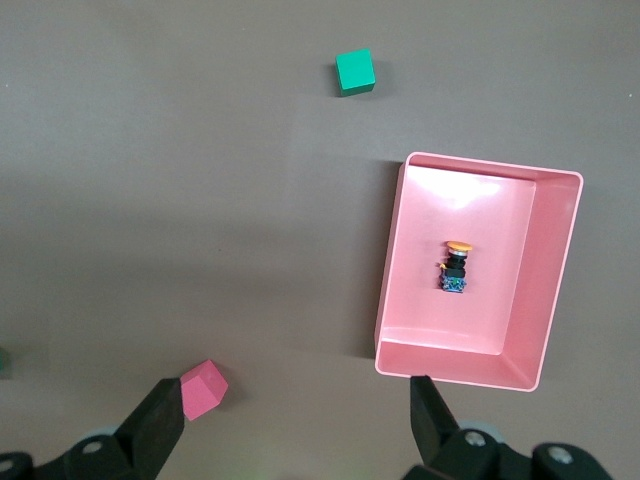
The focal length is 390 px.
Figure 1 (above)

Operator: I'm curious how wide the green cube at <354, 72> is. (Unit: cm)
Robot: 5.3 centimeters
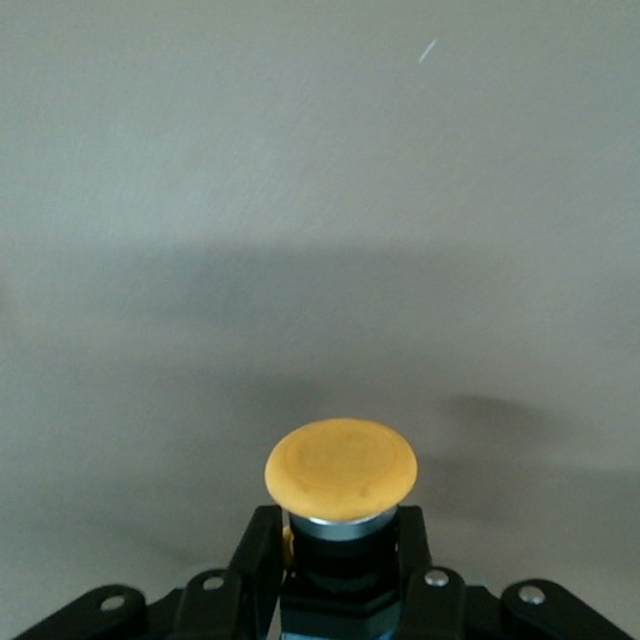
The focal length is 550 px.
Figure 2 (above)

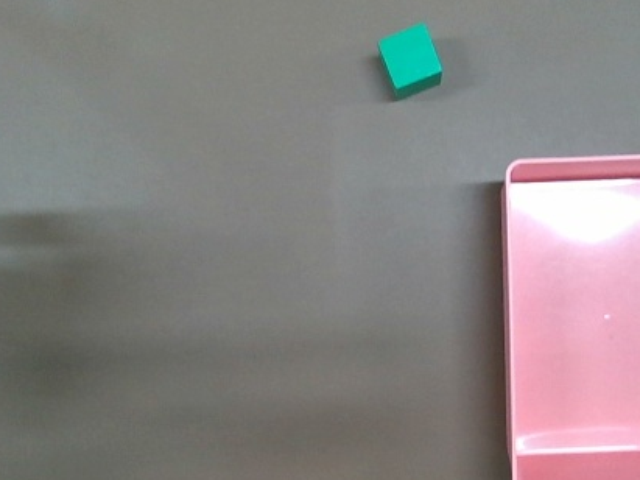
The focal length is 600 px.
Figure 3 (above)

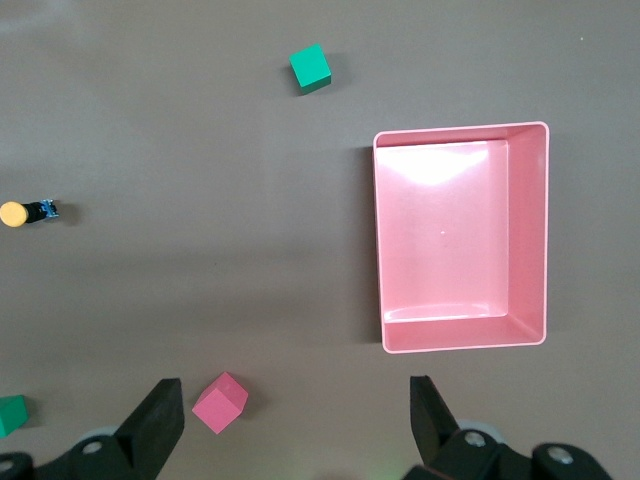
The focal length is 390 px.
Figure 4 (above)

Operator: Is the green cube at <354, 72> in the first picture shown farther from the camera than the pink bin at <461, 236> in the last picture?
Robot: no
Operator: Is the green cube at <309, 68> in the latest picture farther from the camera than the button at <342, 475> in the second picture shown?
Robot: yes
